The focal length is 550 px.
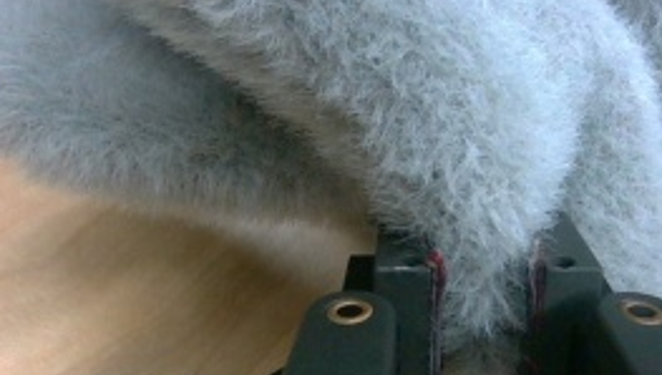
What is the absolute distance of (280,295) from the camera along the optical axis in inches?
6.97

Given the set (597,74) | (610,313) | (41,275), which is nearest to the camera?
(610,313)

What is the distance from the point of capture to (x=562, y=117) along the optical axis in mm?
86

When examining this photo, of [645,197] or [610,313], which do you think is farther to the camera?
[645,197]

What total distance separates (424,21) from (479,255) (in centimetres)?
3.7

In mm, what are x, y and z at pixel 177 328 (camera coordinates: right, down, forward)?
(-43, 41, 164)

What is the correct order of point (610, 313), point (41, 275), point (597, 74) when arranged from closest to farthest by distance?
point (610, 313) < point (597, 74) < point (41, 275)

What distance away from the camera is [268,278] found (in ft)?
0.59

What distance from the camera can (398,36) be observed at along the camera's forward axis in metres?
0.08

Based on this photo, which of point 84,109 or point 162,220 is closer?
point 84,109

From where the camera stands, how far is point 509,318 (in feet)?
0.28

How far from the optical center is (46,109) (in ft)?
0.31

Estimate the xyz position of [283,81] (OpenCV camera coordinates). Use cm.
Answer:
(-0.7, -1.6, 8.4)

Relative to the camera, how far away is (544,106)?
0.08 meters

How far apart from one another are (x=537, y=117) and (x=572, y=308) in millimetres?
30

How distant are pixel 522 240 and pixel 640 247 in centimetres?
2.5

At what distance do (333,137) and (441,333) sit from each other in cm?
3.5

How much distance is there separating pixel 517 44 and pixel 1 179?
158 mm

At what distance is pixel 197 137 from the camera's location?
9.7 centimetres

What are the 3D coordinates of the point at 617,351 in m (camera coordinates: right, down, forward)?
(0.034, 0.019, 0.060)

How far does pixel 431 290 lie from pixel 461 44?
1.46 inches

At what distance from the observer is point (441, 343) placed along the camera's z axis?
0.274 ft

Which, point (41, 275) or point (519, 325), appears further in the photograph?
point (41, 275)
